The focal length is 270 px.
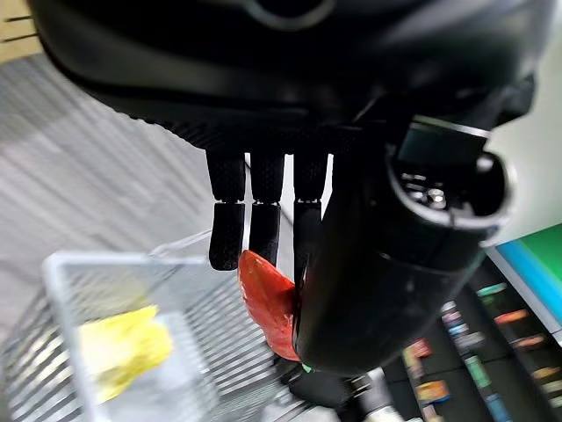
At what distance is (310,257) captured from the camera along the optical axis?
0.073 m

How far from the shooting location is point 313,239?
0.147m

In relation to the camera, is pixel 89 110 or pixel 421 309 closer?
pixel 421 309

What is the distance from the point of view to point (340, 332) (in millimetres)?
69

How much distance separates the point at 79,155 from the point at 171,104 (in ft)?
3.717

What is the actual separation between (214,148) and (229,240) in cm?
6.6

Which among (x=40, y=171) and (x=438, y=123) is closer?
(x=438, y=123)

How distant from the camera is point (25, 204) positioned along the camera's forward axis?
72.1 cm

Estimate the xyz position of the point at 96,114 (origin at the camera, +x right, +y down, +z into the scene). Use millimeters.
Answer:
(-782, -416, 1044)

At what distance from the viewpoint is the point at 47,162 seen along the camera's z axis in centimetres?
82.1

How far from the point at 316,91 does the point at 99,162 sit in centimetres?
118.7

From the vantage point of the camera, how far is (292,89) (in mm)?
52

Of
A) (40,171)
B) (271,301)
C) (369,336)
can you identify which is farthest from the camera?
(40,171)

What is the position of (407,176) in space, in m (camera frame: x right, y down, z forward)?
(0.021, -0.009, 0.051)

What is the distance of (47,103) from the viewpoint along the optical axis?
0.890 meters

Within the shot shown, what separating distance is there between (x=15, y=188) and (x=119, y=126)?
523mm

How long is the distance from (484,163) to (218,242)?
5.04 inches

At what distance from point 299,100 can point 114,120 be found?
1365 millimetres

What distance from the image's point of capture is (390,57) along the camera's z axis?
0.148 ft

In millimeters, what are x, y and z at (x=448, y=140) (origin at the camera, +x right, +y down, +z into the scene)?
(28, -15, 49)

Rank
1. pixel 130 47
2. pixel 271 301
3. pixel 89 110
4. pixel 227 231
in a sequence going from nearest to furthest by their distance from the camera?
pixel 130 47 < pixel 271 301 < pixel 227 231 < pixel 89 110

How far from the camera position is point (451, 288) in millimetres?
56

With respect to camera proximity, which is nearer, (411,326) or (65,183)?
(411,326)
